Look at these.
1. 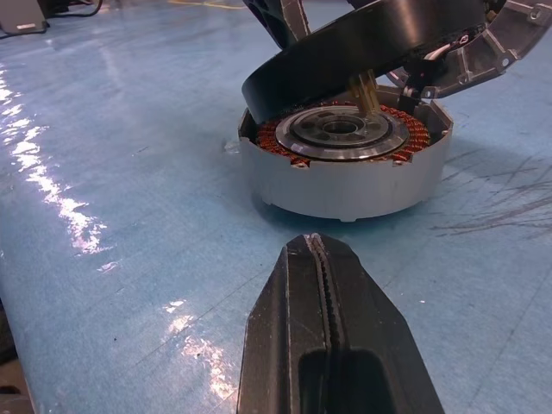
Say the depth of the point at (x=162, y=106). 30.3 centimetres
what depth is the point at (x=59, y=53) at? 50.5 centimetres
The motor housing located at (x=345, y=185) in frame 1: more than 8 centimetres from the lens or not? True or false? true
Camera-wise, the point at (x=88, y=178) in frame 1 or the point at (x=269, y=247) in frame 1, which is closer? the point at (x=269, y=247) in frame 1
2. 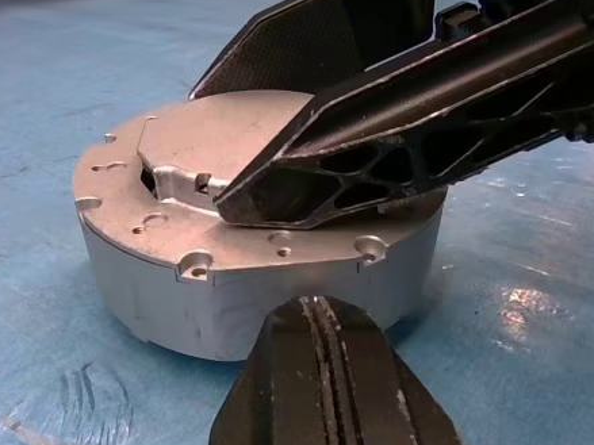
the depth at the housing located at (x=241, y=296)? 10.7 centimetres
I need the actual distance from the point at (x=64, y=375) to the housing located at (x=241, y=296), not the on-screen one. 5.3 centimetres
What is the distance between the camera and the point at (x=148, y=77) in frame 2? 34.5 centimetres
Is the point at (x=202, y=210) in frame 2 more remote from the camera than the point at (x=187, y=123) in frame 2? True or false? false
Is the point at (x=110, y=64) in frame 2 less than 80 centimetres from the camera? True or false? true
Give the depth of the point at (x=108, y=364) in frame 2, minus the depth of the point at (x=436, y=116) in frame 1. -3.3 centimetres
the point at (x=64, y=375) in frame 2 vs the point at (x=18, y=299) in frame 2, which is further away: the point at (x=18, y=299) in frame 2
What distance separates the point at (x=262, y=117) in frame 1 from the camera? 13.0 centimetres
